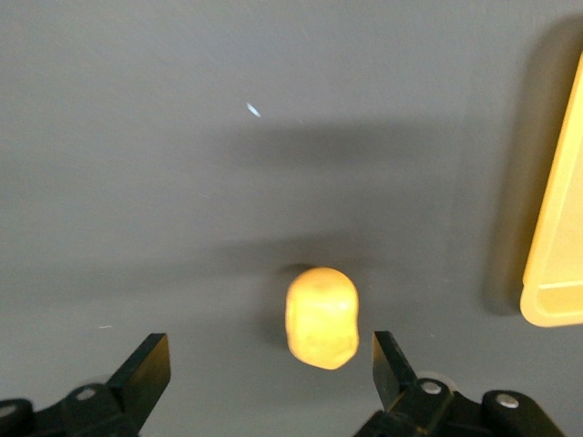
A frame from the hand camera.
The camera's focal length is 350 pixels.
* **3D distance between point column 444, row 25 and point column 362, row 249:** 17.5 centimeters.
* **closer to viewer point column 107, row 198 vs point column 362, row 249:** Point column 107, row 198.
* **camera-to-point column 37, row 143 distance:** 23.8 centimeters.
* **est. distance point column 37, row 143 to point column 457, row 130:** 30.0 centimeters.
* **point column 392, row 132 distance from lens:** 26.2 centimeters.
